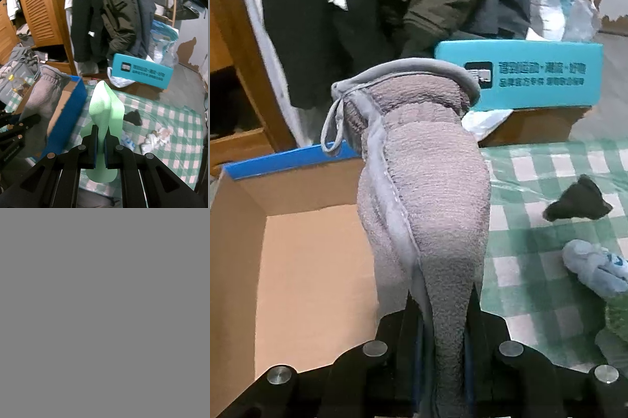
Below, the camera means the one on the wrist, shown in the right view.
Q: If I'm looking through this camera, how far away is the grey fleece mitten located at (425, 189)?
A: 111 millimeters.
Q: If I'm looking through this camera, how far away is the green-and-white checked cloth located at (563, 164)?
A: 405 millimeters.
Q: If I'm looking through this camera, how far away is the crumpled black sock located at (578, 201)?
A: 346 millimeters.
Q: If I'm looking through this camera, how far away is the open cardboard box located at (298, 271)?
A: 360 millimeters.
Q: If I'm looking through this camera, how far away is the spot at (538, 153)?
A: 412 millimeters.
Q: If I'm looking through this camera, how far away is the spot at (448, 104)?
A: 132 millimeters.
